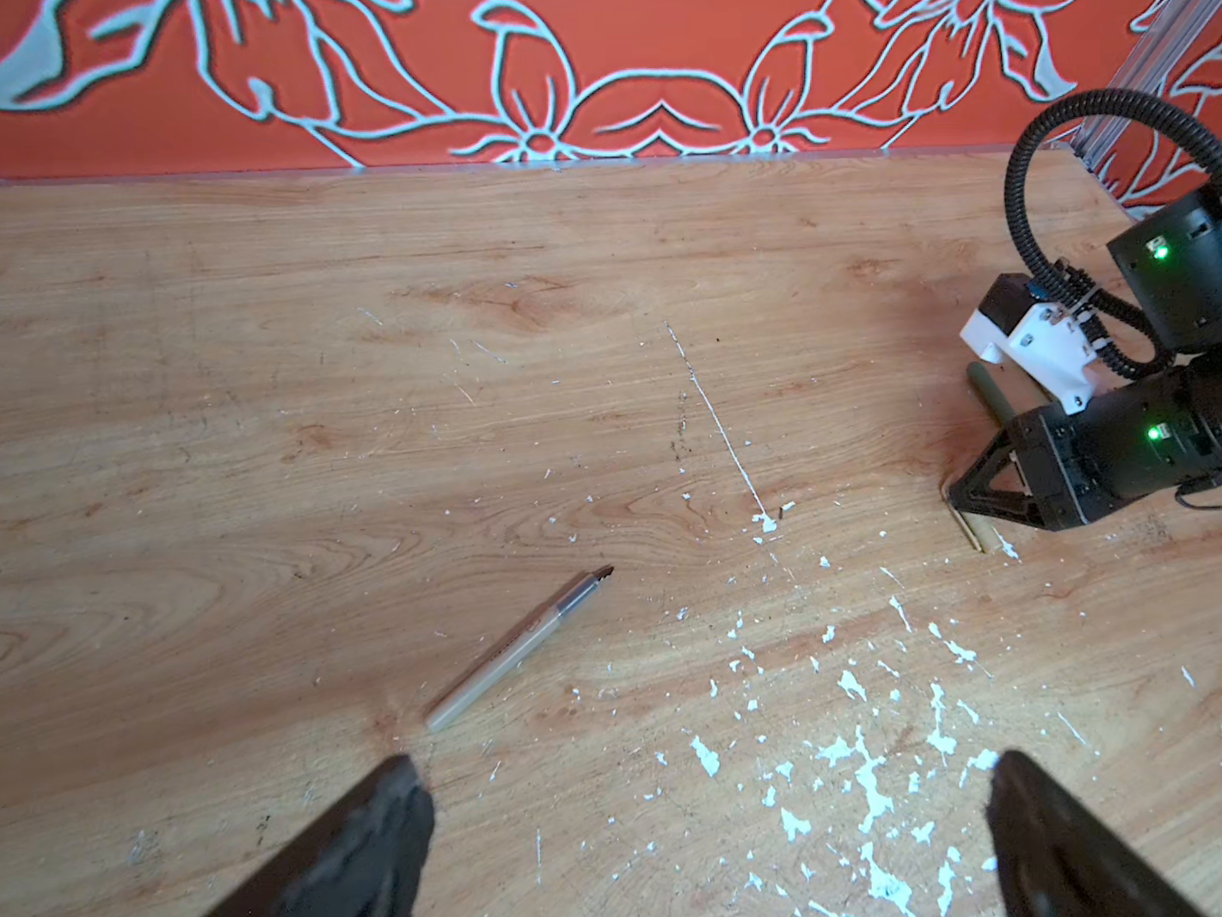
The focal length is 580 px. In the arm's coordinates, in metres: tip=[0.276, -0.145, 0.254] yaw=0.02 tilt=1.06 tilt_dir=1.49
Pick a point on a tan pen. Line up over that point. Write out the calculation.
Tan pen: pixel (558, 610)
Going straight down, the gripper lands at: (614, 834)
Gap right in the picture ≈ -0.040 m
Gap up in the picture ≈ 0.102 m
Picture right, in the arm's axes = (cos(yaw), sin(yaw)) = (cos(0.02), sin(0.02)) = (1.000, 0.020)
Picture up, in the arm's axes = (-sin(yaw), cos(yaw)) = (-0.020, 1.000)
Move = gap right · picture right + gap up · picture up = -0.040 · (1.000, 0.020) + 0.102 · (-0.020, 1.000) = (-0.042, 0.101) m
Goal = tip + move = (0.276, -0.145) + (-0.042, 0.101) = (0.234, -0.044) m
Distance to move = √((-0.042)² + 0.101²) = 0.109 m
Lined up before moving (within 0.02 m)? 0.109 ≥ 0.02, so no
